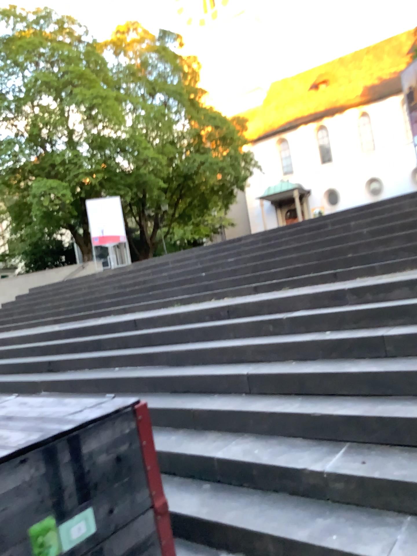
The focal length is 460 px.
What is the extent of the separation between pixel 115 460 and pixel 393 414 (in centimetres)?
146

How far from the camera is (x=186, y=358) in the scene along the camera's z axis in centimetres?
382

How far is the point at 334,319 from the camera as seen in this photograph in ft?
11.3

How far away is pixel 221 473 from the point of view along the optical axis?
8.28 ft

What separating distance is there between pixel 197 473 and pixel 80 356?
2609mm

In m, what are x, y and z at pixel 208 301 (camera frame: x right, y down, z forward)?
(0.01, 0.32, 4.95)

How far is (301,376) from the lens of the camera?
296cm

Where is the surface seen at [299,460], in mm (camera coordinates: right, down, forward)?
(460, 940, 2289)

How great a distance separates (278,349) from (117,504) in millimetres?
1925

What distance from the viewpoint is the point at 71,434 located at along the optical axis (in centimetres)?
156

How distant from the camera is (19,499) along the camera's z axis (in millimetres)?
1400

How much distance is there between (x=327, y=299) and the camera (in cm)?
375

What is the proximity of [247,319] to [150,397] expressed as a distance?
1.12 meters

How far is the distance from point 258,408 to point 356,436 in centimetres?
67

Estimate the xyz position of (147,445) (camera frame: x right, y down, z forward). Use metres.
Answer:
(-0.24, 0.69, 1.83)

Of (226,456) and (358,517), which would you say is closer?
(358,517)

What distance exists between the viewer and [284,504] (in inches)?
85.4

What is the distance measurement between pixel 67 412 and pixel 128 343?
2946mm

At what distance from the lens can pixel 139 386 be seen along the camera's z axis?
3.88 m
